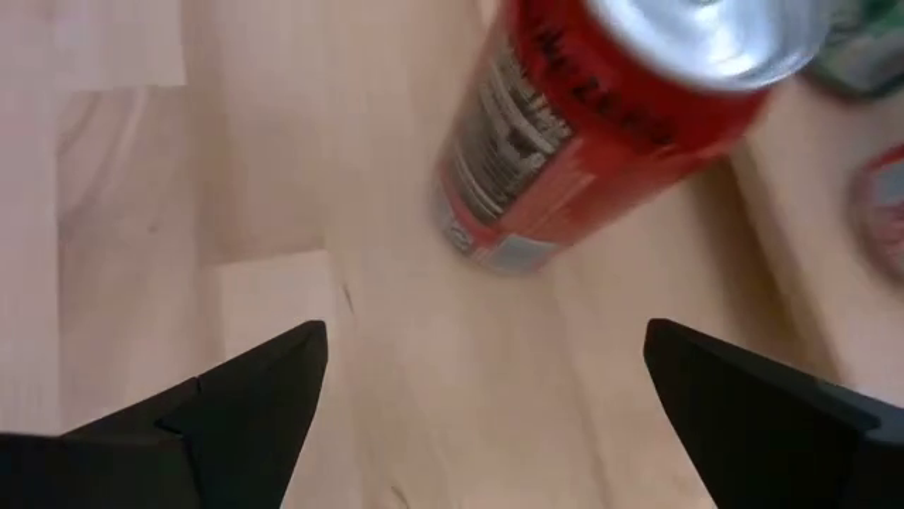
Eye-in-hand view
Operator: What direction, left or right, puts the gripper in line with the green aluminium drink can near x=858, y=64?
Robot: right
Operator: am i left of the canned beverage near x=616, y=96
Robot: yes
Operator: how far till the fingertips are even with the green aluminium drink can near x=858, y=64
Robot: 100 mm
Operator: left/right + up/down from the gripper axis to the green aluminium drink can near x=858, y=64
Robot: 151 mm to the right, 64 mm up
